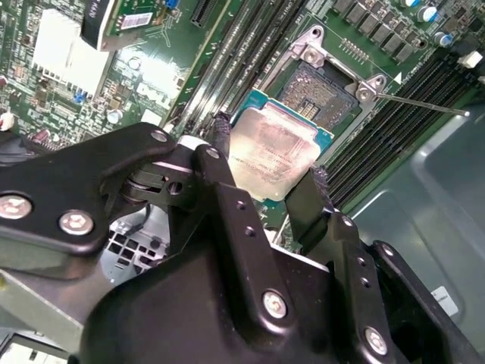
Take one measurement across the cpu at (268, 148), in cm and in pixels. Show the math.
True size ≈ 4.2 cm
Edges: (233, 125), (304, 173)
Size in pixels = √((304 − 233)² + (173 − 125)²) = 86 px
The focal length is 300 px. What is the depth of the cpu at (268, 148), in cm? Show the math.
Depth = focal length × true size ÷ size in pixels = 300 × 4.2 ÷ 86 = 14.7 cm
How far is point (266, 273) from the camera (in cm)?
6.8
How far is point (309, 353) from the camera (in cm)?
6.4
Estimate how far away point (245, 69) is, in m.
0.204
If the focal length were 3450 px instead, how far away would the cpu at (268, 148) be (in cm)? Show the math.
Depth = focal length × true size ÷ size in pixels = 3450 × 4.2 ÷ 86 = 168.5 cm
